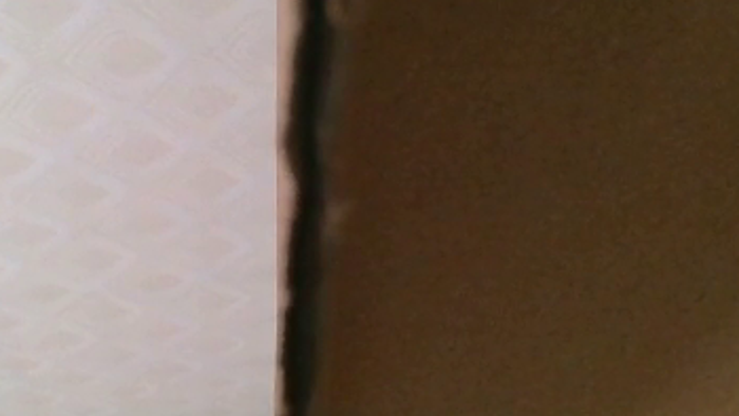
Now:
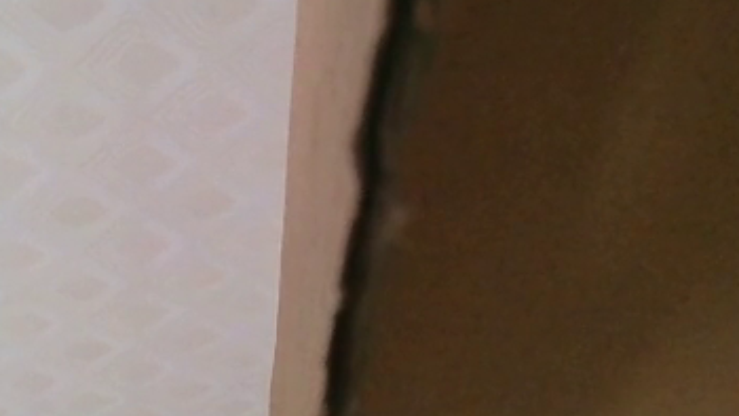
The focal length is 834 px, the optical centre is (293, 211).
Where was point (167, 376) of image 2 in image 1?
[240, 307]
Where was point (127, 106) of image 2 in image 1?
[185, 39]
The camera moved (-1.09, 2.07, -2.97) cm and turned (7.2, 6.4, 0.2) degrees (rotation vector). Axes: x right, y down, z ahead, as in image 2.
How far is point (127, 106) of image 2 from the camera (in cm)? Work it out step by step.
Same point in image 1: (185, 39)
Lens distortion: small
With the camera's turn undone = (185, 39) rotated by (-7.2, -6.4, -0.2) degrees = (91, 144)
Disparity in y = 144 - 106 = 38 px
Pixels from centre = 144 - 211 = -67 px
Depth = (focal length · move down - pixels from centre · move ahead) / disparity = (834 · 2.07 - (-67) · (-2.97)) / 38 = (1726.38 - 198.99) / 38 = 1527.39 / 38 = 40.2 cm
